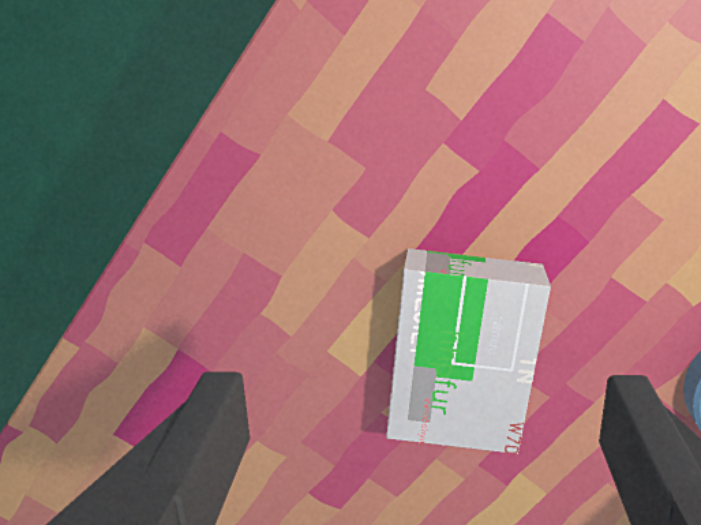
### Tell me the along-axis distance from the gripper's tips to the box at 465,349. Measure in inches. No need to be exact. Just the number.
8

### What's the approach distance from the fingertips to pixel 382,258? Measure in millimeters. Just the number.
252

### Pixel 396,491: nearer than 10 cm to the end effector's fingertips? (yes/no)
No.

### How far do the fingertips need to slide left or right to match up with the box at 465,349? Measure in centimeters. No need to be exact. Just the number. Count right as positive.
+2

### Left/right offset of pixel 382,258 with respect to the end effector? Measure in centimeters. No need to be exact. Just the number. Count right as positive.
-3

